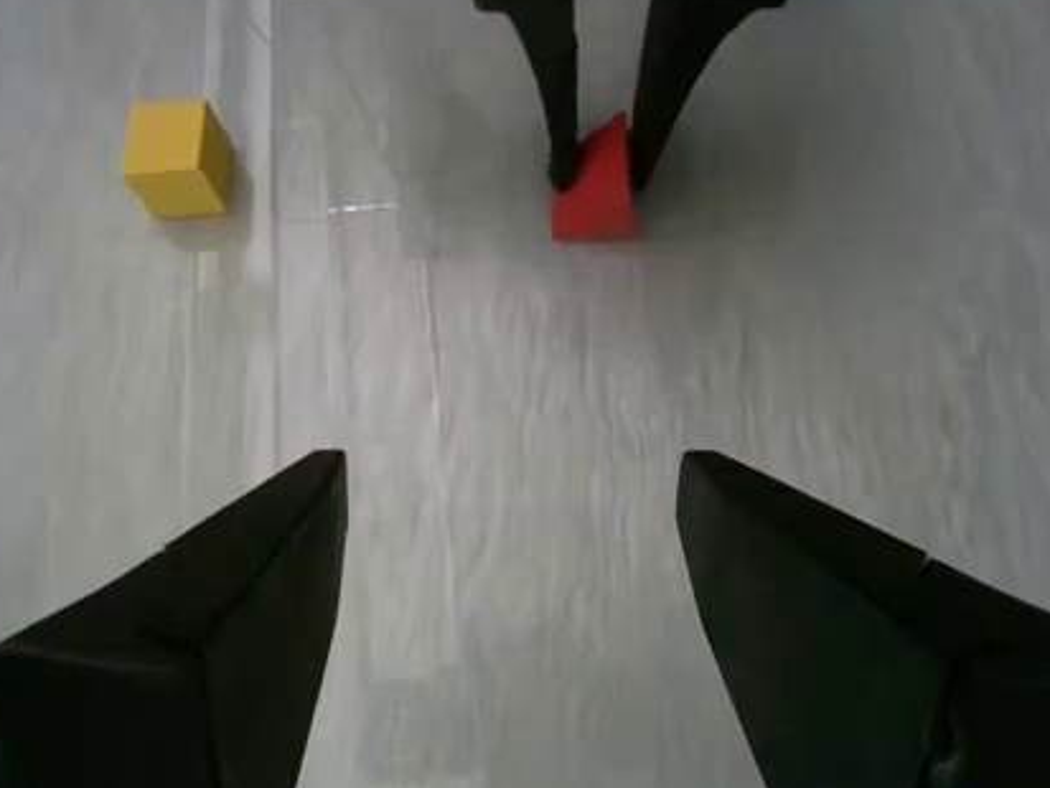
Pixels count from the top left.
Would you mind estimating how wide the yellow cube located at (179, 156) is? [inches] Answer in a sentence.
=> The estimated width of the yellow cube located at (179, 156) is 1.6 in.
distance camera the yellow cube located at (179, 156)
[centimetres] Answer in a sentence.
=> The camera sees the yellow cube located at (179, 156) at a depth of 28.8 cm.
